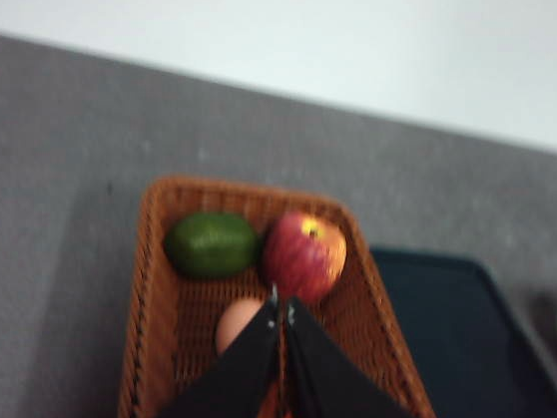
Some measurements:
**Give me the depth of the spot at pixel [408, 78]. Roughly is fine.**
approximately 75 centimeters

**i need the depth for the spot at pixel [275, 82]
Roughly is fine.**
approximately 72 centimeters

**Estimate the distance that separates the spot at pixel [236, 117] and the spot at pixel [168, 364]. Roughly is fine.**
approximately 39 centimeters

**For this image, determine the depth of the spot at pixel [236, 117]. Roughly is fine.**
approximately 63 centimeters

**Any idea how far the spot at pixel [382, 290] is from the spot at pixel [121, 155]? Roughly is fine.**
approximately 31 centimeters

